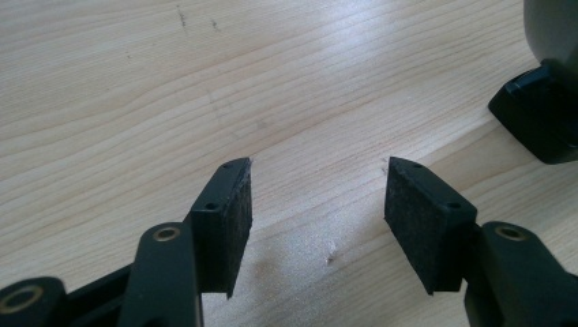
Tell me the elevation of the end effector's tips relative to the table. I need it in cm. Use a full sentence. To bring its tips level with the table, the hand must descend 3.0 cm.
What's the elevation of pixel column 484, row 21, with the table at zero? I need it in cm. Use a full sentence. Measured up from the table, pixel column 484, row 21 is at 0.0 cm.
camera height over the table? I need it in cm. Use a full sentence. The lens's height over the table is 13.2 cm.
